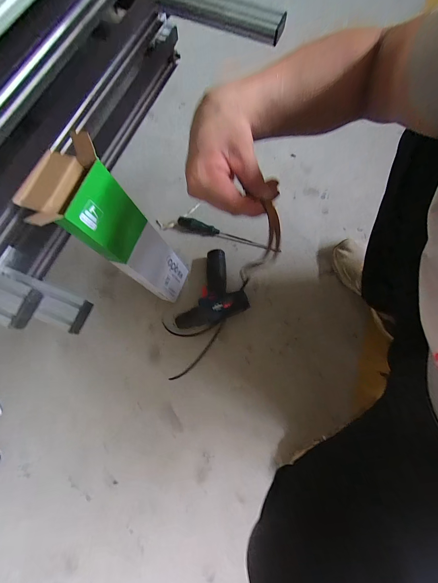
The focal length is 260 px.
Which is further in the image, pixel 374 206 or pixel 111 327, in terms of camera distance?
pixel 374 206

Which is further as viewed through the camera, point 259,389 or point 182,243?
point 182,243

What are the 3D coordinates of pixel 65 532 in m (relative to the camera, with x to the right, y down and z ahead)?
(-0.318, 0.499, 0.546)

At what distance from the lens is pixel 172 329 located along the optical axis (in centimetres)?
65.0

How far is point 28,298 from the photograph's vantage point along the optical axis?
1.007 feet

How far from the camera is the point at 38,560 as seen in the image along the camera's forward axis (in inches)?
21.19

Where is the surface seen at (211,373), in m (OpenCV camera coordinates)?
(-0.017, 0.193, 0.622)

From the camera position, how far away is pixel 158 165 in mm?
727

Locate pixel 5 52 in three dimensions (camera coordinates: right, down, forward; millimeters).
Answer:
(-240, -270, 298)

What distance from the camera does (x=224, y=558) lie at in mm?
540

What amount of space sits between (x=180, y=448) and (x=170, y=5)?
2.817 ft

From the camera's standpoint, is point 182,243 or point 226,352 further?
point 182,243

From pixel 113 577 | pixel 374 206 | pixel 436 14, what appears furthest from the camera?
pixel 374 206

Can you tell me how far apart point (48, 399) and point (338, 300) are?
2.454 feet

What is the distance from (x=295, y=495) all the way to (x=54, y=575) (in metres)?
0.589

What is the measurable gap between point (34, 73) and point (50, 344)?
20.81 inches

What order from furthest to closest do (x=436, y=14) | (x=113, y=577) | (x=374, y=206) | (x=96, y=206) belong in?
(x=374, y=206), (x=113, y=577), (x=96, y=206), (x=436, y=14)

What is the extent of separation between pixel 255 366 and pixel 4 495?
2.000 ft

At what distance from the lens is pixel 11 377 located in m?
0.623

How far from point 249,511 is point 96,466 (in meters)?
0.341

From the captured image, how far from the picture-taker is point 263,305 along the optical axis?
2.236 ft

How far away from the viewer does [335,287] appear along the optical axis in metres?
0.707

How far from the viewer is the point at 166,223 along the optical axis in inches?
28.78
